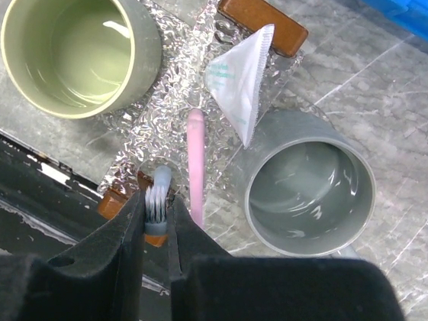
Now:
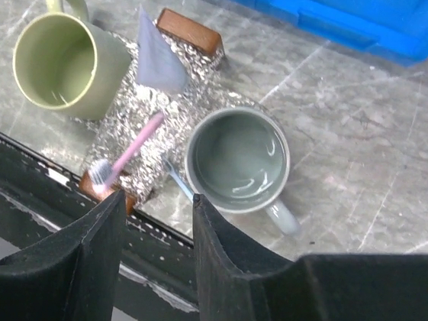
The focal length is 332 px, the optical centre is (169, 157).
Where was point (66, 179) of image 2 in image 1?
[66, 177]
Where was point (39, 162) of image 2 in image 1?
[28, 154]
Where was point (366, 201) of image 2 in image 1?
[411, 218]
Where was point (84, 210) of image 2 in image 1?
[88, 213]
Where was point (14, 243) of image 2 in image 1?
[0, 246]
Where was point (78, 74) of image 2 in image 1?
[84, 48]
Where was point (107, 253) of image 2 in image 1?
on the gripper
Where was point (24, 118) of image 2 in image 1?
[4, 97]
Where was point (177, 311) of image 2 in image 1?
hidden
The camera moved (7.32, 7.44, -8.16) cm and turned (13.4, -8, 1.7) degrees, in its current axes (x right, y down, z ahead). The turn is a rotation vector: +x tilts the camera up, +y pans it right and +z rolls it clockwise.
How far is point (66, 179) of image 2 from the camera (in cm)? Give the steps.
In image 1: (66, 177)
Lens distortion: small
With the camera's turn undone = (66, 177) rotated by (-13.4, 8, -1.7) degrees = (114, 258)
Parallax in y = 258 - 179 = 79 px
Pixels from centre = 258 - 157 = 101 px
Depth = (focal length · move down - pixels from centre · move ahead) / parallax = (332 · 7.44 - 101 · (-8.16)) / 79 = (2470.08 - (-824.16)) / 79 = 3294.24 / 79 = 41.7 cm
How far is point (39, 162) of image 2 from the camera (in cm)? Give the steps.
In image 1: (28, 154)
Lens distortion: small
With the camera's turn undone = (28, 154) rotated by (-13.4, 8, -1.7) degrees = (78, 235)
Parallax in y = 235 - 162 = 73 px
Pixels from centre = 235 - 157 = 78 px
Depth = (focal length · move down - pixels from centre · move ahead) / parallax = (332 · 7.44 - 78 · (-8.16)) / 73 = (2470.08 - (-636.48)) / 73 = 3106.56 / 73 = 42.6 cm
